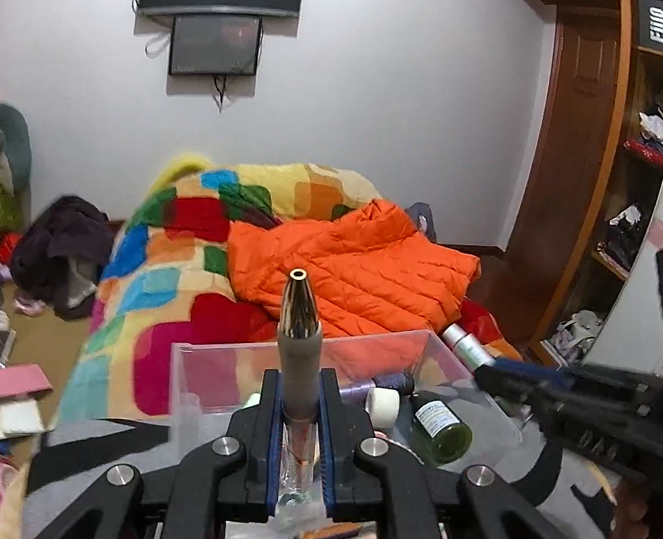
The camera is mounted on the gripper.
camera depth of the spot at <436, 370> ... 33 centimetres
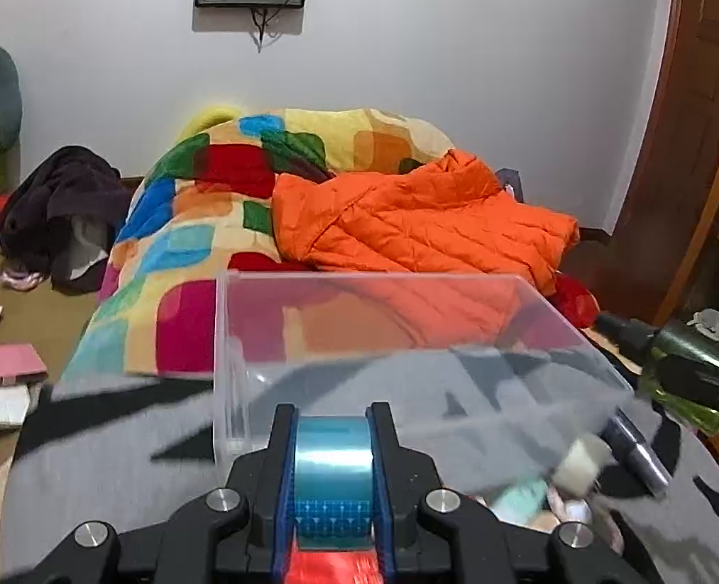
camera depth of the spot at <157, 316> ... 47 centimetres
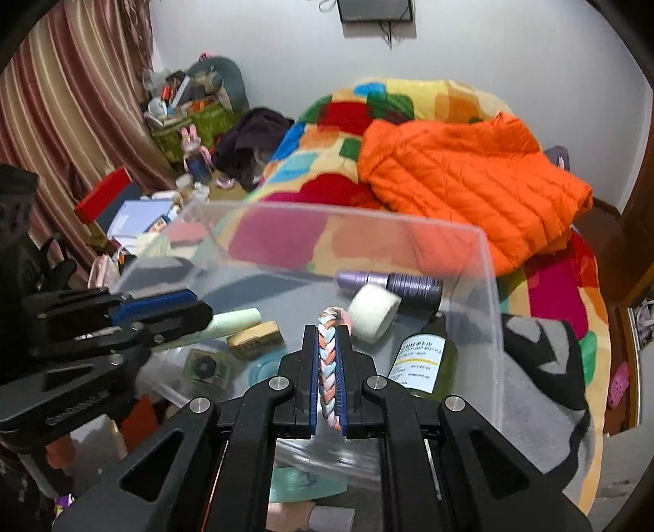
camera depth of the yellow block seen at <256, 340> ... 17 centimetres
